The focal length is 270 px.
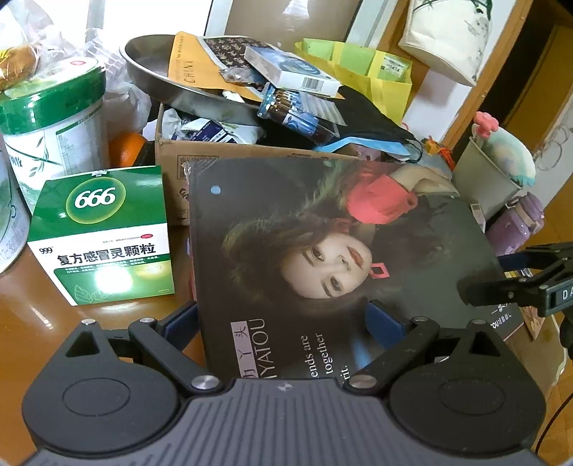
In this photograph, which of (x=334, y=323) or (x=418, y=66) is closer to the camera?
(x=334, y=323)

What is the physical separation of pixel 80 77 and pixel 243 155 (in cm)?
18.6

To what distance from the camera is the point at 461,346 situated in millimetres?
67

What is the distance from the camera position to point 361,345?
13.8cm

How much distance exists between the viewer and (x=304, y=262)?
0.162 m

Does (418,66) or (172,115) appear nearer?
(172,115)

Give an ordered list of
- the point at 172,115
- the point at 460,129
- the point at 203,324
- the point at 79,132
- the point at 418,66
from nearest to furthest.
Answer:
the point at 203,324, the point at 79,132, the point at 172,115, the point at 418,66, the point at 460,129

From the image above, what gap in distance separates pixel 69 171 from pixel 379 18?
75.2cm

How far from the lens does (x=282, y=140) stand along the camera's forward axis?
0.302m

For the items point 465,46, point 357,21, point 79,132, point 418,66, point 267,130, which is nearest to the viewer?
point 79,132

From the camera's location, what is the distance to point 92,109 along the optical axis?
0.184 metres

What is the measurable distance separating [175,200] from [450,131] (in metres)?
0.956

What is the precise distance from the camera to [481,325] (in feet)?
0.251

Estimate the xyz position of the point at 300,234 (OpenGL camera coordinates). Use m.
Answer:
(0.011, 0.003, -0.172)

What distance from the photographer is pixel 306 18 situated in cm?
50.3

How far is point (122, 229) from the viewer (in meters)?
0.172

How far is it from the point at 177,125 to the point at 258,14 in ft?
1.511

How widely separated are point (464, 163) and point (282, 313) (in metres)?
0.586

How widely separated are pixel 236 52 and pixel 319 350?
0.530 meters

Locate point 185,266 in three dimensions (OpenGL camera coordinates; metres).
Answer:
(-0.112, -0.032, -0.292)

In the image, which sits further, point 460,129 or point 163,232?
point 460,129

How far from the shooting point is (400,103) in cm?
49.5

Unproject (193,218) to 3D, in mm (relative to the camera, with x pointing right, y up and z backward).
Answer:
(-57, 13, -164)
